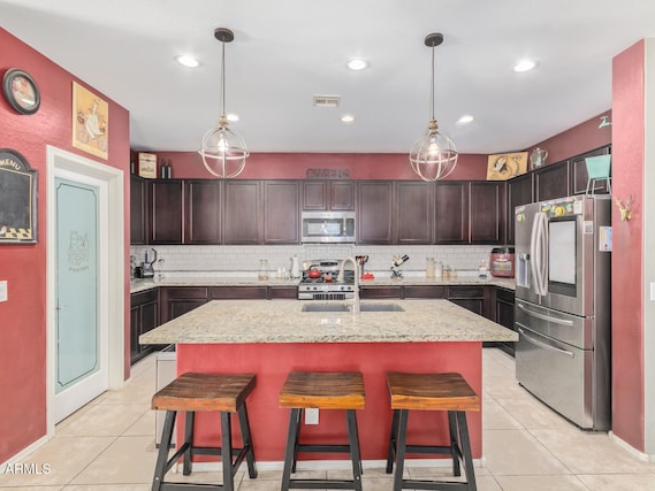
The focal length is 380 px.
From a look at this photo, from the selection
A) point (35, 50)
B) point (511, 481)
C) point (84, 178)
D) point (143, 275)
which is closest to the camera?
point (511, 481)

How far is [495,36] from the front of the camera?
2348 mm

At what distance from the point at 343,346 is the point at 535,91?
107 inches

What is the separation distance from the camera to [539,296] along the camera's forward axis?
3181 millimetres

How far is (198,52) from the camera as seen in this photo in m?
2.60

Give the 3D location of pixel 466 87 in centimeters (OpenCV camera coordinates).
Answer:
(116, -131, 311)

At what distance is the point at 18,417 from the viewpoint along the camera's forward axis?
2.46 metres

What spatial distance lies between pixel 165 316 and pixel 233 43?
11.6 ft

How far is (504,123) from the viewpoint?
402 cm

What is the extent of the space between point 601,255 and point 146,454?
343 centimetres

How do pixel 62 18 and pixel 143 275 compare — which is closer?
pixel 62 18

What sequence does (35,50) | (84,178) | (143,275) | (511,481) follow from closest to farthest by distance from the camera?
(511,481)
(35,50)
(84,178)
(143,275)

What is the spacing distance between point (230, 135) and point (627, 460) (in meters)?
3.28

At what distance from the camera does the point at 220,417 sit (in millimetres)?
2057

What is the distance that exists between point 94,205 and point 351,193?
3.00m

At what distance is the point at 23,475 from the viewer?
232 cm

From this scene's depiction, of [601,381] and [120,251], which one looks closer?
[601,381]

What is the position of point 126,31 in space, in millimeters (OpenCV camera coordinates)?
(-1231, -1311, 2344)

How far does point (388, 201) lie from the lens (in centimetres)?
519

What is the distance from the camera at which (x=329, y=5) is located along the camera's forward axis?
2071 millimetres

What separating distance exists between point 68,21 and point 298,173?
3313 mm

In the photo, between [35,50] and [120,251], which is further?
[120,251]

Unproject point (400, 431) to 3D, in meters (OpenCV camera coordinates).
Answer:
(0.36, 0.91, 1.84)
